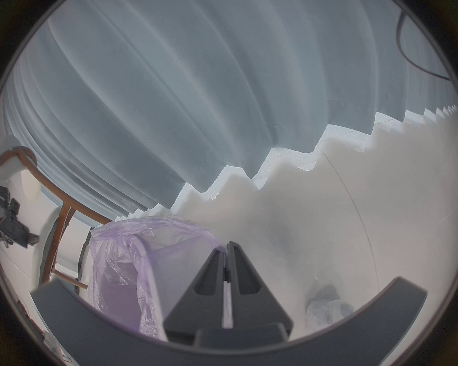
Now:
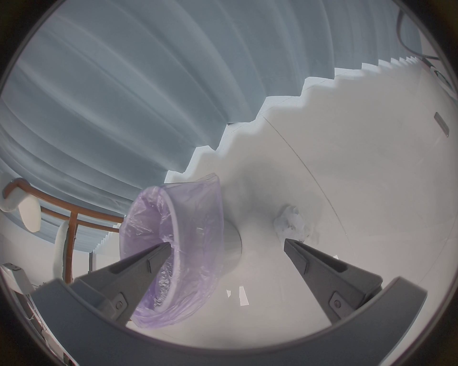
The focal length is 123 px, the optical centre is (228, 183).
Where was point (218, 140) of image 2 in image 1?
[258, 165]
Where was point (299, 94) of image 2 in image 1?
[370, 132]
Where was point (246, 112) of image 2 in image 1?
[307, 139]
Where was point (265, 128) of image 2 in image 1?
[321, 165]
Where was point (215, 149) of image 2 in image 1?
[250, 175]
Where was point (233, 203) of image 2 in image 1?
[260, 260]
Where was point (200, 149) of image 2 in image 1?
[230, 169]
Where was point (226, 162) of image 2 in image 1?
[262, 198]
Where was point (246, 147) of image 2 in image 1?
[293, 186]
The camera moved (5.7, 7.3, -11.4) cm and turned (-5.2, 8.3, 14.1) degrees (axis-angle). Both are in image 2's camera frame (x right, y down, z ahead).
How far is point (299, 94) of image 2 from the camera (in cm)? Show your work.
In image 1: (370, 132)
Lens distortion: too large to triangulate
Depth by eye ≈ 35.6 cm
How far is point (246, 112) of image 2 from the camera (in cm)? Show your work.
In image 1: (307, 139)
Lens distortion: too large to triangulate
Depth by eye ≈ 39.4 cm
